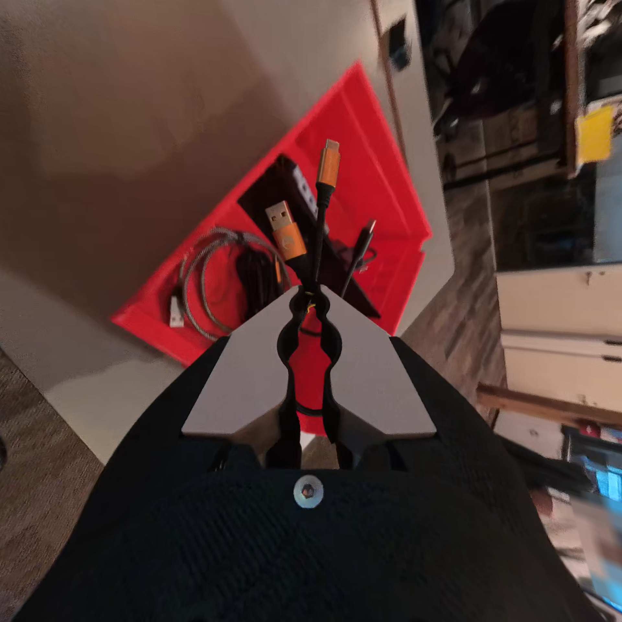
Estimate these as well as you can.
| spatial distance the surface at x=254, y=120 to the surface at x=160, y=151 | 114 millimetres. |
| viewer distance to the surface at x=605, y=208 | 2715 millimetres. |
| the surface at x=578, y=182 observed depth | 2749 millimetres. |
| camera range to the surface at x=207, y=290 | 247 millimetres. |
